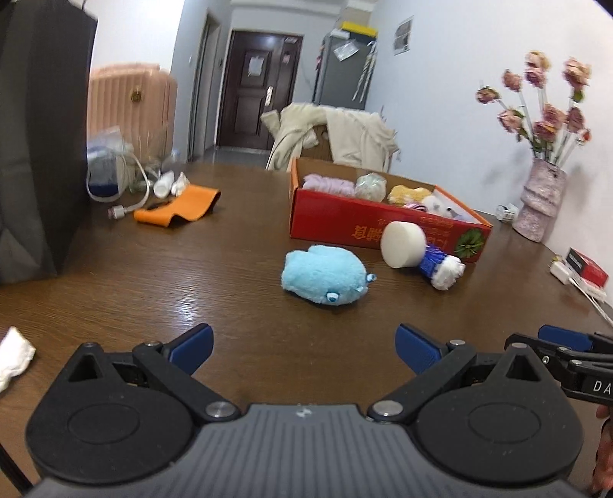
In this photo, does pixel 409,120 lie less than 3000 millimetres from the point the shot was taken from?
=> yes
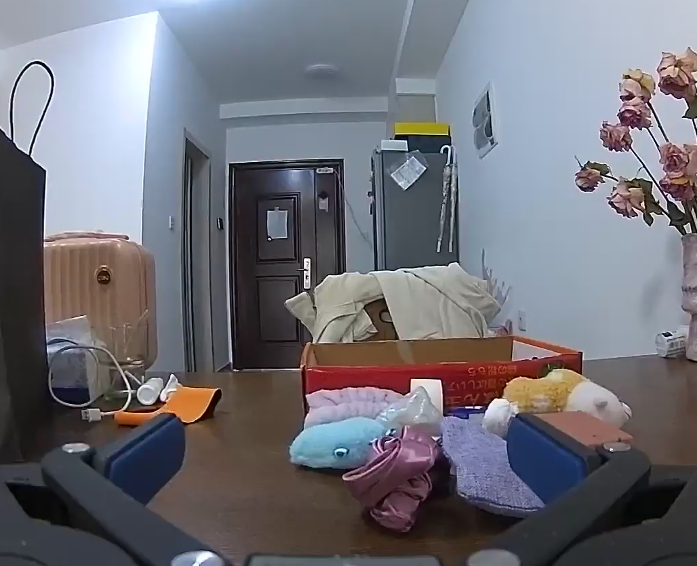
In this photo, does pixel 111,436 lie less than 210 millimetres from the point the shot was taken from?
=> no
